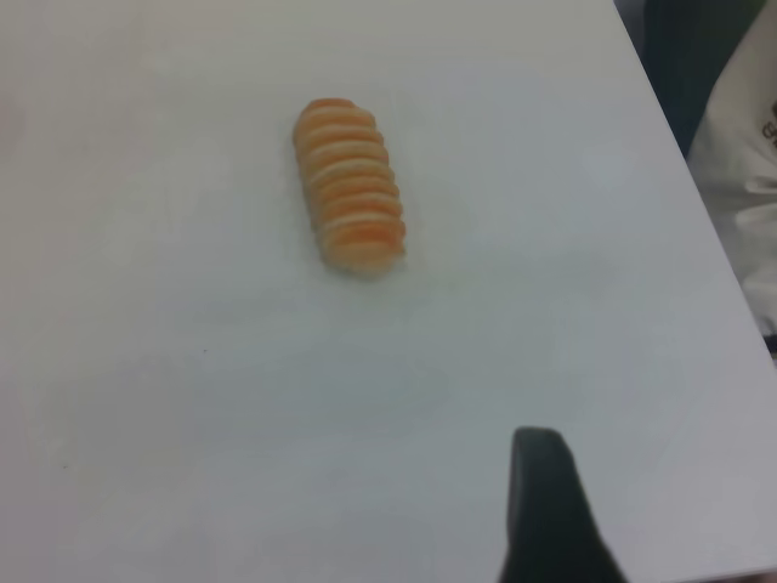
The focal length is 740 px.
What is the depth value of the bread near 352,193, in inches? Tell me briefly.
Relative to the camera, the bread near 352,193 sits at a depth of 19.2 in.
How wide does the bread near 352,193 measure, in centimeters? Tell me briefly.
From the image, the width of the bread near 352,193 is estimated at 6.2 cm.
